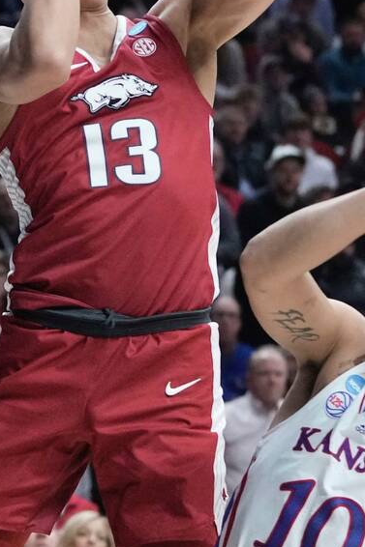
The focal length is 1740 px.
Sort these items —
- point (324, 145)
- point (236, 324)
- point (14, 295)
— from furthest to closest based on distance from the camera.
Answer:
point (324, 145) > point (236, 324) > point (14, 295)

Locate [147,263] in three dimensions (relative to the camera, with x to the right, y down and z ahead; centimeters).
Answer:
(-9, -3, 446)

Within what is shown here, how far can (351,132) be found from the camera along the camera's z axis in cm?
1432

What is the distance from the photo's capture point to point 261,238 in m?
4.14

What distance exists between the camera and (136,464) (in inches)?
174

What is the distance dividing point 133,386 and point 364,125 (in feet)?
27.7

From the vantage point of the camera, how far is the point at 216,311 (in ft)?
33.0

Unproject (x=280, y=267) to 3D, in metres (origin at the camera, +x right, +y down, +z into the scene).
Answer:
(0.23, -0.01, 4.08)

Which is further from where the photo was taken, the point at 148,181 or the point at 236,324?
the point at 236,324

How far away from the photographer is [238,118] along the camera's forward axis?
40.7 ft

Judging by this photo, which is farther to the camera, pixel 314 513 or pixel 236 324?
pixel 236 324

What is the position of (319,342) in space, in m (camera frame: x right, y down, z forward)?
(0.34, 0.17, 4.25)

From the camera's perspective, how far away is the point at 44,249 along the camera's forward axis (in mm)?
4512

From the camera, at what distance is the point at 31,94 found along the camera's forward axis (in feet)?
14.1

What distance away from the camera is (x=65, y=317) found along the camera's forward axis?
442 centimetres

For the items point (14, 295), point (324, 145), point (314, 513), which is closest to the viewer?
point (314, 513)

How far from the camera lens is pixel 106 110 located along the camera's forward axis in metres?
4.53

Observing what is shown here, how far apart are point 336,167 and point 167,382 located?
8.70m

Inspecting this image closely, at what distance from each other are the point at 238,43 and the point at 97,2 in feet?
34.7

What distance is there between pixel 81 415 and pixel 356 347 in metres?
0.72

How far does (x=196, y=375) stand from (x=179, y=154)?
1.91ft

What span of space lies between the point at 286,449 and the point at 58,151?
103 centimetres

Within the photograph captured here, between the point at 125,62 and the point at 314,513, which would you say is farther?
the point at 125,62
